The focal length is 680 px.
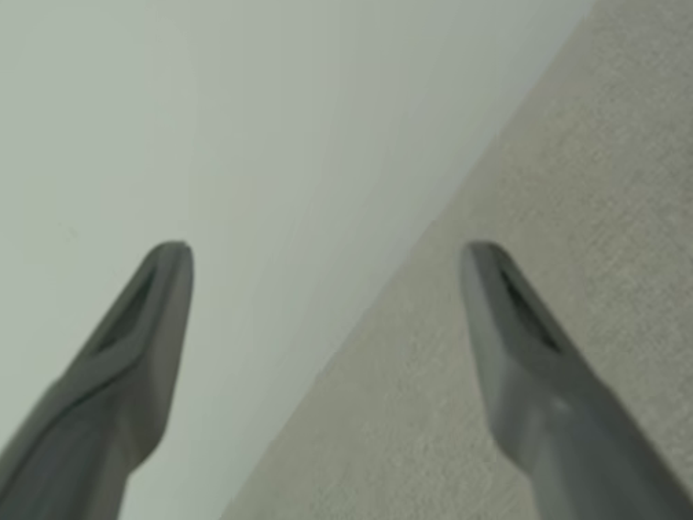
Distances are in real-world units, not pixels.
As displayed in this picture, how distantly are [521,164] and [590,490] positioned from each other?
1.089ft

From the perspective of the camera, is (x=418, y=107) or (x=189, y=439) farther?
(x=189, y=439)

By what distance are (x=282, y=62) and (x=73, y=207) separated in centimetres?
27.2

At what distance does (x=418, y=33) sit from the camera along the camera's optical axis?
1.934 ft

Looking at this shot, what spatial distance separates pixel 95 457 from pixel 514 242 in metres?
0.301

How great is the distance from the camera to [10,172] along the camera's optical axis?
0.664 metres

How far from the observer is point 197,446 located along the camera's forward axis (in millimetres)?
883

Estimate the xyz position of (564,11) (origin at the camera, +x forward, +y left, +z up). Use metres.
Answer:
(0.579, -0.189, 0.216)

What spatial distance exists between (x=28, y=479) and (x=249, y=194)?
0.618m

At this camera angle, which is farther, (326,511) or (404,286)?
(404,286)

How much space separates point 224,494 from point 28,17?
657 millimetres

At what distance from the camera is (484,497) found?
0.283 metres

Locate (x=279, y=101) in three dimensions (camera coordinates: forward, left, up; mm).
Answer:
(624, 63, 150)

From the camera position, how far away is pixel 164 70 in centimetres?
60.7

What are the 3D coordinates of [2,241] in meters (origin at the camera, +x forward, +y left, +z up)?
(0.710, 0.373, 0.020)

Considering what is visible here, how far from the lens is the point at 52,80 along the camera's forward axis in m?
0.612

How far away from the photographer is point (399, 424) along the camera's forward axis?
375 mm

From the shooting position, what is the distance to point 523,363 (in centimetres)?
8.2

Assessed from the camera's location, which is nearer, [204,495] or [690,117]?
[690,117]

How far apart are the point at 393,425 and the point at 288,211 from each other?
34.9 centimetres

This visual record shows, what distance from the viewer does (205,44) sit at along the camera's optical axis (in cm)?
59.4

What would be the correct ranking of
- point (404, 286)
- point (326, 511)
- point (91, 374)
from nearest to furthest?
point (91, 374) < point (326, 511) < point (404, 286)

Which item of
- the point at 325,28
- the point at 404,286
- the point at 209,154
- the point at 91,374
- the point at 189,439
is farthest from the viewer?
the point at 189,439
